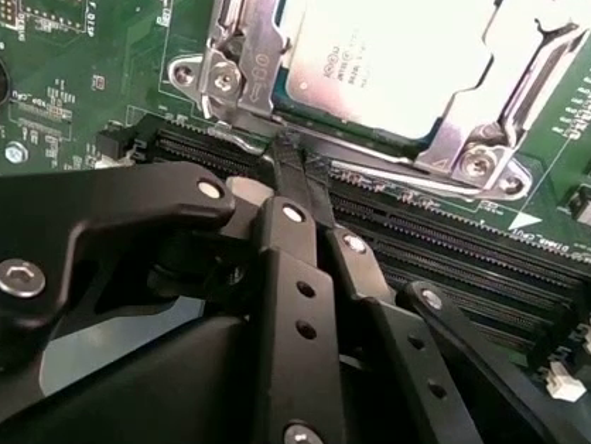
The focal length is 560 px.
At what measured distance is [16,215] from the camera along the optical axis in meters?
0.077

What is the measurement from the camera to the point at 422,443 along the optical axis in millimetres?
76

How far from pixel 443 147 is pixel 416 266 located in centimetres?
4.4

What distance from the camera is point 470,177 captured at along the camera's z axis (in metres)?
0.151

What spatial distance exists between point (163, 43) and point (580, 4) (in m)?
0.100

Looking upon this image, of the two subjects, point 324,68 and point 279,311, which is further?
point 324,68

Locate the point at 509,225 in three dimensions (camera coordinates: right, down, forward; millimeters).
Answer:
(60, 1, 164)

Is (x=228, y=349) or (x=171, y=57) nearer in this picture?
(x=228, y=349)

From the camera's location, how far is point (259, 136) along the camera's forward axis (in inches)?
6.27

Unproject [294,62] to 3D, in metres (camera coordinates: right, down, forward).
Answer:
(0.000, -0.039, 0.138)

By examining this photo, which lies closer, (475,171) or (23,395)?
(23,395)

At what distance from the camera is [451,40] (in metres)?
0.130

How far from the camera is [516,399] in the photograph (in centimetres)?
9.8

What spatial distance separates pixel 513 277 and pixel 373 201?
49mm

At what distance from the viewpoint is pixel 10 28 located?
6.07 inches

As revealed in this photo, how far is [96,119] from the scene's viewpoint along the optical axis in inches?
6.58

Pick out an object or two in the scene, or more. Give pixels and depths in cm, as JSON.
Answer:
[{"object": "cpu cover", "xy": [504, 103], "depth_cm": 13.8}]

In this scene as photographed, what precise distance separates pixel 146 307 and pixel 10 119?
3.96 inches
